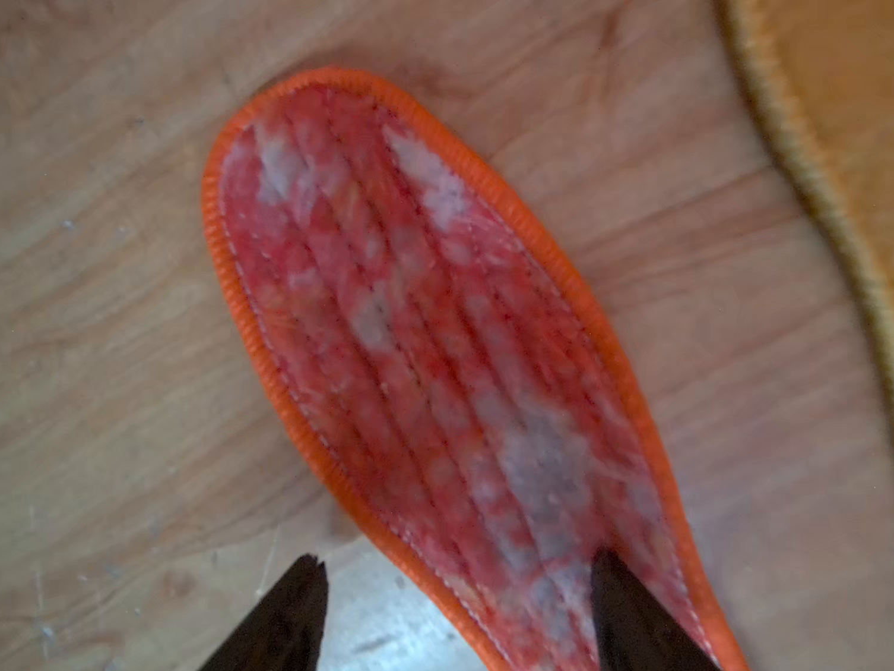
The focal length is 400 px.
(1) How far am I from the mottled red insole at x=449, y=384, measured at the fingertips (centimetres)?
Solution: 4.3 cm.
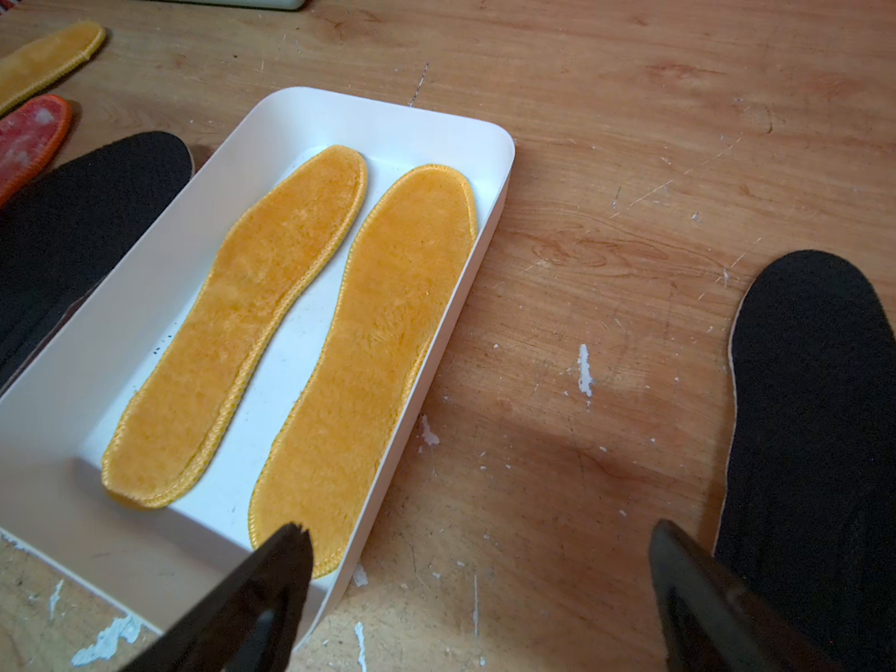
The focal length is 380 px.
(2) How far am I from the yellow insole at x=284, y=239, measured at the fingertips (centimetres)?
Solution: 22.2 cm.
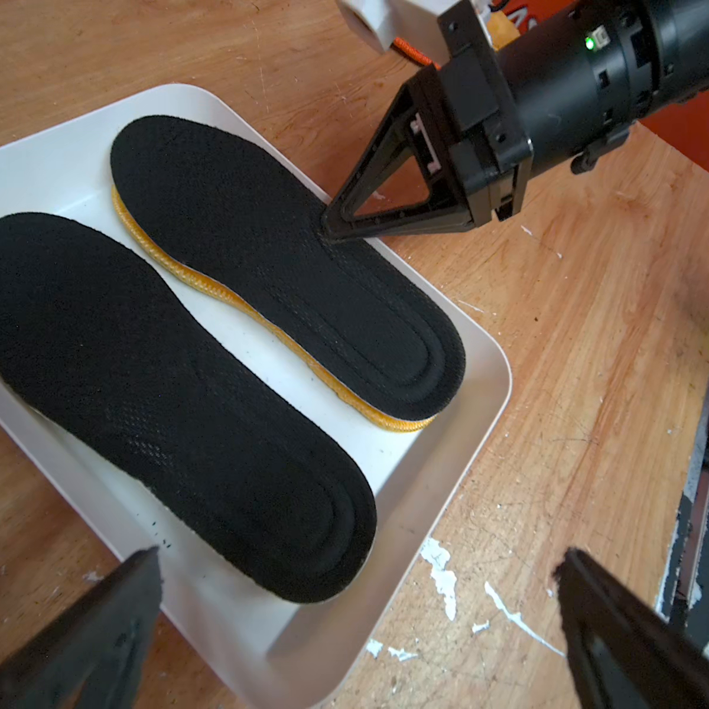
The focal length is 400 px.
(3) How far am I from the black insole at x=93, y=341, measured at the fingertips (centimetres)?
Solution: 15.9 cm.
